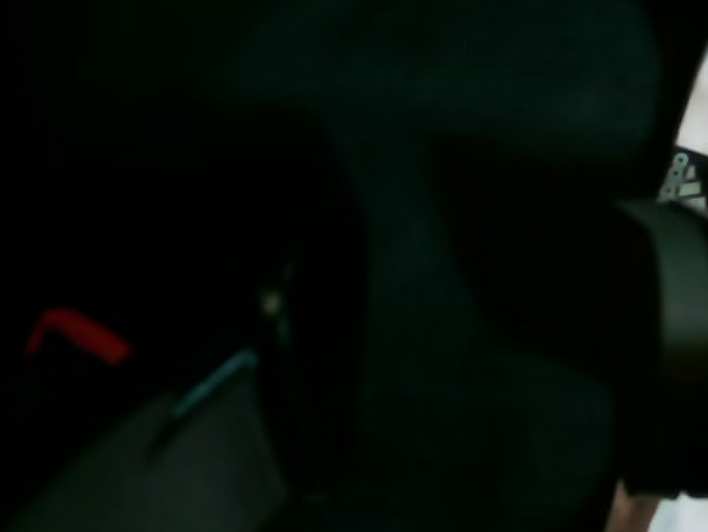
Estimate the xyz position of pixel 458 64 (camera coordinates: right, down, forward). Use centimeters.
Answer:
(2.7, -5.2, 17.9)

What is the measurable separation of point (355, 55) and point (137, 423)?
136 mm

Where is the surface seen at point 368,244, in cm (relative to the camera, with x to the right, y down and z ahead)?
(0.5, -0.6, 19.5)

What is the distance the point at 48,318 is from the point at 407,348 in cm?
10.6

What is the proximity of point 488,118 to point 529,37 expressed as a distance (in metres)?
0.02

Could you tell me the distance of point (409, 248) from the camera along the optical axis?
19.0 centimetres

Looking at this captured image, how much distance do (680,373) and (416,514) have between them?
134 mm

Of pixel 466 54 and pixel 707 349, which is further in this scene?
pixel 466 54

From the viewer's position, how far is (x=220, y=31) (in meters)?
0.20

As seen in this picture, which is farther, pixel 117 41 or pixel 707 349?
pixel 117 41

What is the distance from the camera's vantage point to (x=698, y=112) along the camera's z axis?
148 millimetres

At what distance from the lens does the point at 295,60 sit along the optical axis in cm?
19.2

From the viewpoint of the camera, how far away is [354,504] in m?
0.20

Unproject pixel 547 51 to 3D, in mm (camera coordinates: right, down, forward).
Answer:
(49, -54, 170)

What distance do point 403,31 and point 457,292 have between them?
0.228 ft

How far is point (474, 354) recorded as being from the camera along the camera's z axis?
0.614ft

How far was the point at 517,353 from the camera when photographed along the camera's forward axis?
7.19 inches

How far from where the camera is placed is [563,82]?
16.9cm

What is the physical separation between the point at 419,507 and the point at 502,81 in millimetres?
120

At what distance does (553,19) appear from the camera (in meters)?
0.17

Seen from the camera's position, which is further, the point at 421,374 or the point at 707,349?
the point at 421,374
